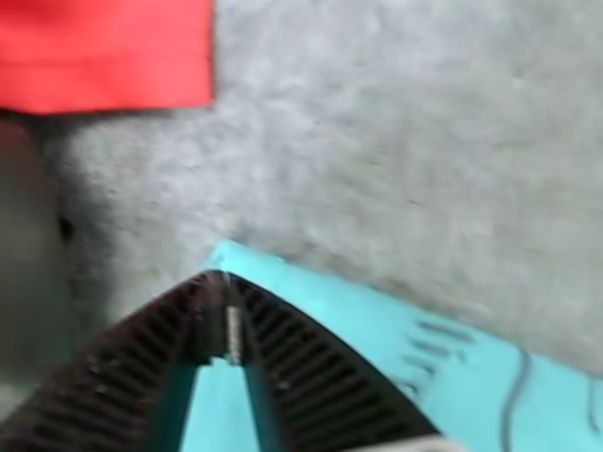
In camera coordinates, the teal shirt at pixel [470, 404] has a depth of 18.5 centimetres.
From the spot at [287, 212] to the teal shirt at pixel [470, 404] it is 8.0 centimetres.
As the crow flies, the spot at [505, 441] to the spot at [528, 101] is 10.4 centimetres.
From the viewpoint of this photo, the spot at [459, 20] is 15.8 centimetres away.
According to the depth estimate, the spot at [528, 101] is 16.4 centimetres from the camera.
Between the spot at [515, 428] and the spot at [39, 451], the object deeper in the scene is the spot at [515, 428].
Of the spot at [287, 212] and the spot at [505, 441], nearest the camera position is the spot at [287, 212].
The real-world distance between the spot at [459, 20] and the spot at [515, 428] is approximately 12.4 centimetres.
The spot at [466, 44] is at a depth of 16.1 centimetres.
